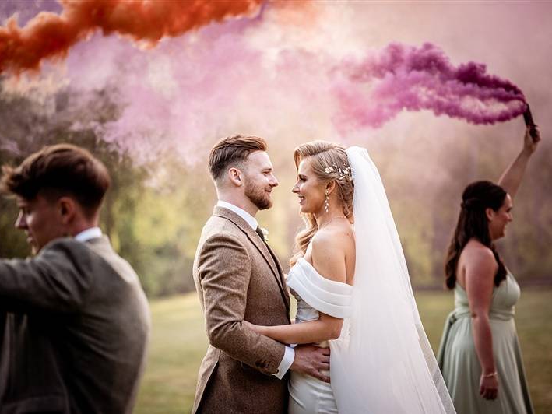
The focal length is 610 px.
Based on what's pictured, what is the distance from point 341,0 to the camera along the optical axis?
231 inches

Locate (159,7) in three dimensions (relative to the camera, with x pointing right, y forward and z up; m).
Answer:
(-0.97, 5.01, 1.65)

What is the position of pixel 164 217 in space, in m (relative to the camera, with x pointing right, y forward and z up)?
(-2.90, 15.75, -0.27)

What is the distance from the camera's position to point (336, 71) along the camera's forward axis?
20.1 feet

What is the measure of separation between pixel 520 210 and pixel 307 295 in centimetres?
1426

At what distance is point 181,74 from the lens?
690 centimetres

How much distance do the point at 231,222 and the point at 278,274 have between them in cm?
39

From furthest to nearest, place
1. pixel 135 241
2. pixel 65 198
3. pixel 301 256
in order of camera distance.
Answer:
1. pixel 135 241
2. pixel 301 256
3. pixel 65 198

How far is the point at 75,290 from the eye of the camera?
2369mm

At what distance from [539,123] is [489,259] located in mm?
9707

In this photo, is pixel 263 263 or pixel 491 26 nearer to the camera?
pixel 263 263

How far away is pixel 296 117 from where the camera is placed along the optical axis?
8.58m

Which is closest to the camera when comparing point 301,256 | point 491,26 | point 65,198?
point 65,198

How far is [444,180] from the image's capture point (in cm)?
1569

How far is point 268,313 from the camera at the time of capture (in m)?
3.22

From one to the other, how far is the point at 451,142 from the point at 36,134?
11.1m

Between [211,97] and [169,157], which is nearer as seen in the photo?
[211,97]

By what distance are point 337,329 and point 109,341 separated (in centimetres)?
128

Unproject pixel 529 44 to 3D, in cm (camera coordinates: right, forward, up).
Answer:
(453, 1088, 290)

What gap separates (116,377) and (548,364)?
11179 mm

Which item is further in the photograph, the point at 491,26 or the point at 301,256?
the point at 491,26

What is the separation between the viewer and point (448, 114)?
4929mm

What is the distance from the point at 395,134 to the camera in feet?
47.6
